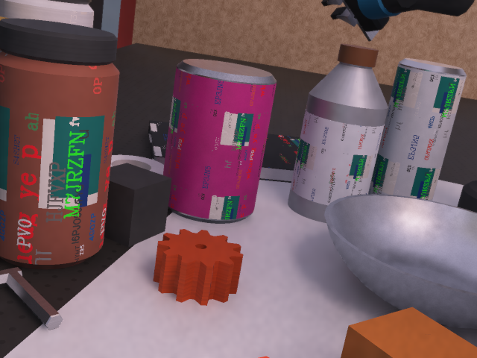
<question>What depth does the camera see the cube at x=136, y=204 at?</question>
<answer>about 14.3 inches</answer>
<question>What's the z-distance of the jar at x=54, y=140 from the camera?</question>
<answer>about 11.8 inches</answer>
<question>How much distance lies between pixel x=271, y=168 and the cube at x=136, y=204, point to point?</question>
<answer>about 8.3 inches</answer>
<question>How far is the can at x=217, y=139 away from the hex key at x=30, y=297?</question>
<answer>about 6.8 inches</answer>
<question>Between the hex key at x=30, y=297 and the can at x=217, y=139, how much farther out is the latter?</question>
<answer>about 4.8 inches</answer>
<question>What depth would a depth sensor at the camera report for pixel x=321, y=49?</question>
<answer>about 59.8 inches</answer>
